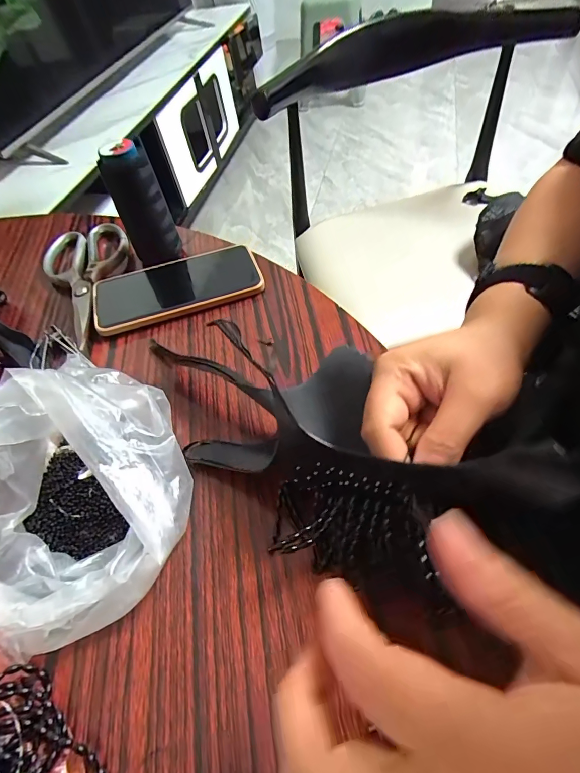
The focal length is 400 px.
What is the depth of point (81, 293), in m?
0.405
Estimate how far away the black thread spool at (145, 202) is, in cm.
38.8
